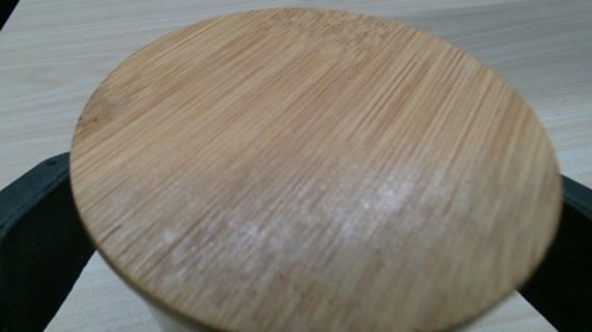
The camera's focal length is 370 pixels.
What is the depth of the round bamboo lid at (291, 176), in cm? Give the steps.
Actual size ≈ 5.9 cm
Opposite edges: (72, 176), (558, 176)
Size in the image = 558 - 72 = 486 px
Depth = focal length · actual size / size in the image = 370 · 5.9 / 486 = 4.5 cm
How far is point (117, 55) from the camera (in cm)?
24.3
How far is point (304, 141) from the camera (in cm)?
5.2
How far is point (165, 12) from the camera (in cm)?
28.6
